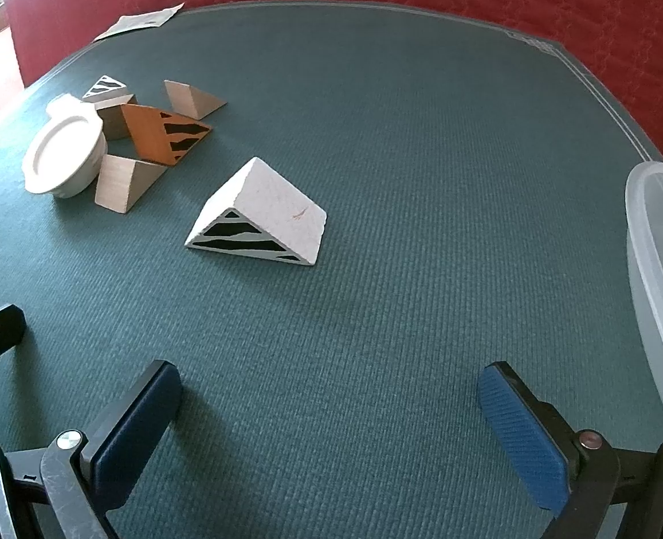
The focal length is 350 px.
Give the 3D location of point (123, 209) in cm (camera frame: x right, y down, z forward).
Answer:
(-10.5, -3.0, 15.5)

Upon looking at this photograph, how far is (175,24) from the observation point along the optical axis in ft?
1.248

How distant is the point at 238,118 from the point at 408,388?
18.6 centimetres

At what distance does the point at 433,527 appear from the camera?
82 mm

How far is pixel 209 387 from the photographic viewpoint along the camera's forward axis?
0.108 metres

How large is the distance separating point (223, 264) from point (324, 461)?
0.085 metres

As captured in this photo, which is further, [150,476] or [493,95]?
[493,95]

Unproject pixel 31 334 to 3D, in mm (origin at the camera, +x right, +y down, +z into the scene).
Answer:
(-134, 30, 114)

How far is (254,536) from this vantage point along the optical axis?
0.264ft

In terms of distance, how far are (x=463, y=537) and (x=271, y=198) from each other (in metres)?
0.136

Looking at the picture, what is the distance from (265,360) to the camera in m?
0.115

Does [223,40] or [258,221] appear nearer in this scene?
[258,221]

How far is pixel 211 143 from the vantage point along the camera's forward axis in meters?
0.190

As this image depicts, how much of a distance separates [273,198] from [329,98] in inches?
5.00

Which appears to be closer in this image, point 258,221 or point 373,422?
point 373,422

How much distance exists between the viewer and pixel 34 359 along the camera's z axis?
0.107m

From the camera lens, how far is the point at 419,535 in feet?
0.265
